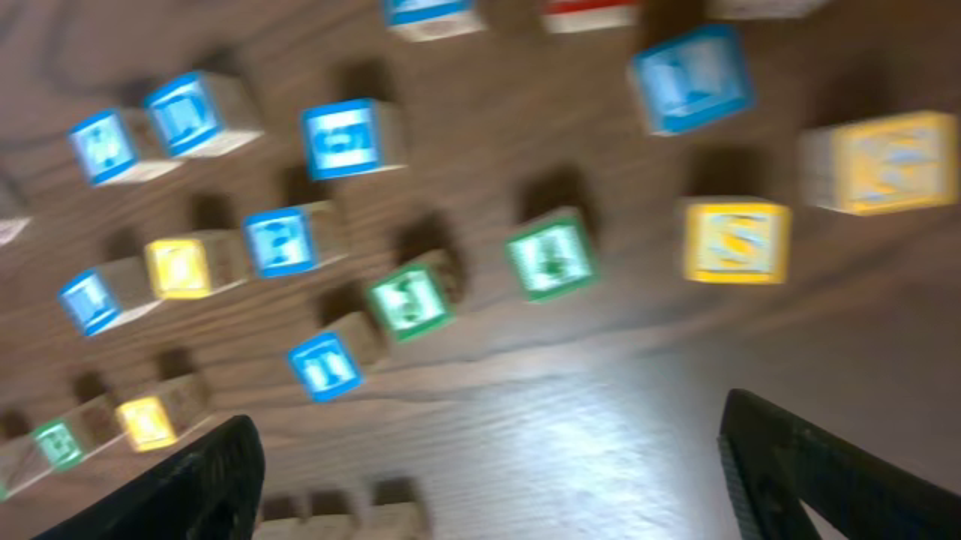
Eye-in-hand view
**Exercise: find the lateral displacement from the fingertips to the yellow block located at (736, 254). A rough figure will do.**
That's 10 centimeters right.

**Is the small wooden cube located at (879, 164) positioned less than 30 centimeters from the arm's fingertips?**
yes

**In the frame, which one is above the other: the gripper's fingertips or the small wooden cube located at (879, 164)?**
In the frame, the small wooden cube located at (879, 164) is above the gripper's fingertips.

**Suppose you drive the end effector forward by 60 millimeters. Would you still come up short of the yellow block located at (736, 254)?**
yes

